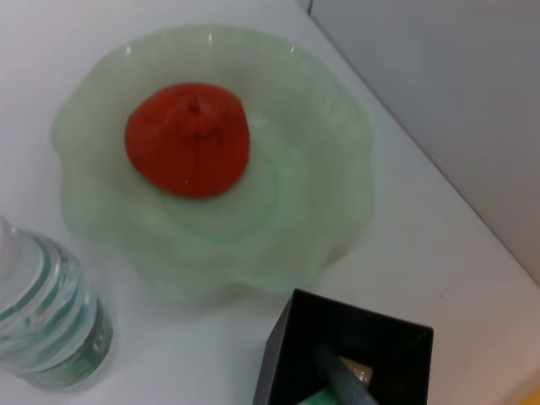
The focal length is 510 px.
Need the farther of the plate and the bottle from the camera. The plate
